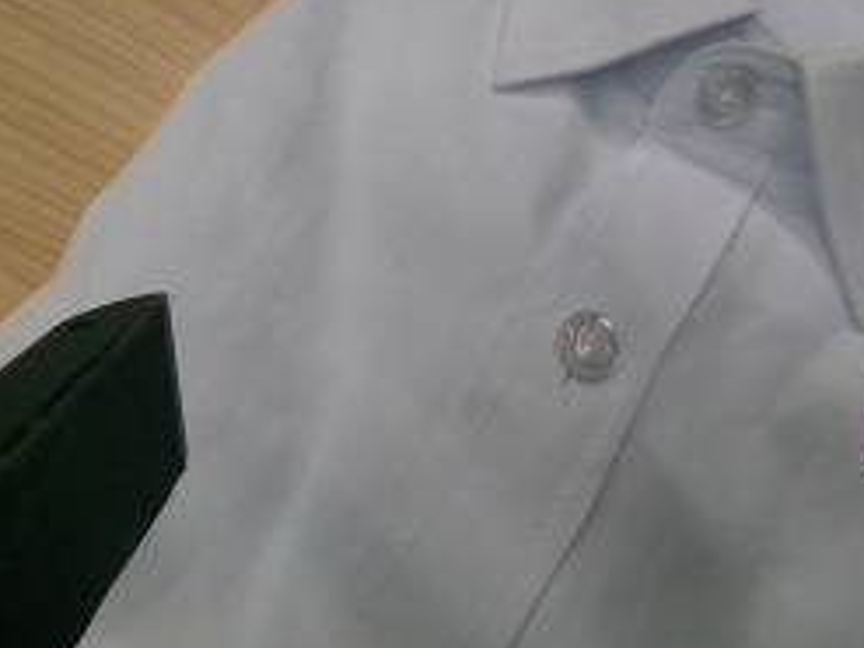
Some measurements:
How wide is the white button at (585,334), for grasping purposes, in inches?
Approx. 0.4 in.

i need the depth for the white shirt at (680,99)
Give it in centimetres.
Approx. 14.7 cm.

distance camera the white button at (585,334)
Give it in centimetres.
Approx. 12.5 cm.

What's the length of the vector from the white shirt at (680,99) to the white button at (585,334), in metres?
Approx. 0.054 m.

